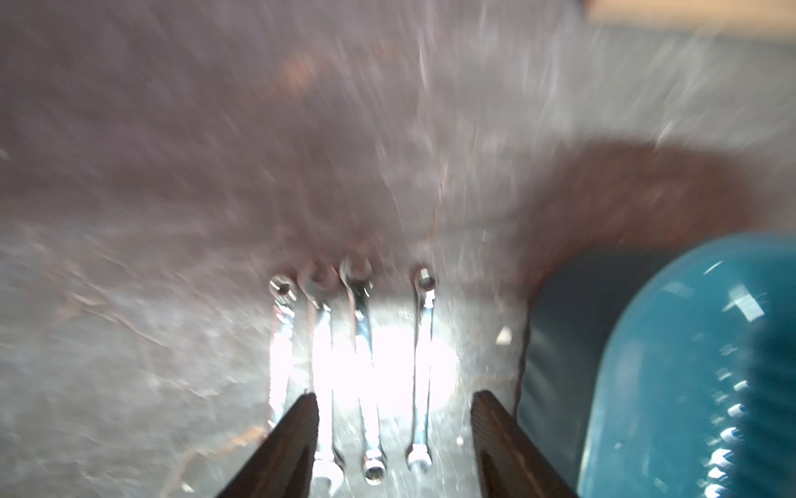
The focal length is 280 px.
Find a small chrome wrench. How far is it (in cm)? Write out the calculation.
Position in the image: (418, 455)
Edges: (419, 469), (424, 266)
Size in pixels = sqrt((424 - 419)^2 + (469 - 266)^2) = 203 px
Physical size ≈ 11.4 cm
Distance from the camera = focal length * physical size / size in pixels = 280 * 11.4 / 203 = 15.7 cm
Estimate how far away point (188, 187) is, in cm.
14.1
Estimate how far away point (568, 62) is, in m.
0.151
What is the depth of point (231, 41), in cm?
13.6
